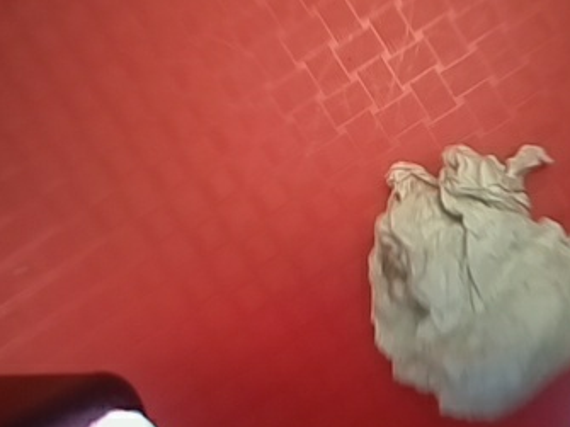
Need depth of the point at x=213, y=50 from the camera. Tell me briefly.
0.129 m, roughly.
depth from camera for the point at x=43, y=266
Tell me briefly.
I'd say 0.138 m.
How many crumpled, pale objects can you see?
I can see one crumpled, pale object.
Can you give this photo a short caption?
Crumpled pale item on red
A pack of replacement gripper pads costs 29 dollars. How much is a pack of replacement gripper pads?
29 dollars
Could you check which is nearer to the camera, the point at pixel x=487, y=283 or the point at x=53, y=232? Tell me briefly.
The point at pixel x=487, y=283, I think.
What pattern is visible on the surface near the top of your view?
A woven, brick-like pattern
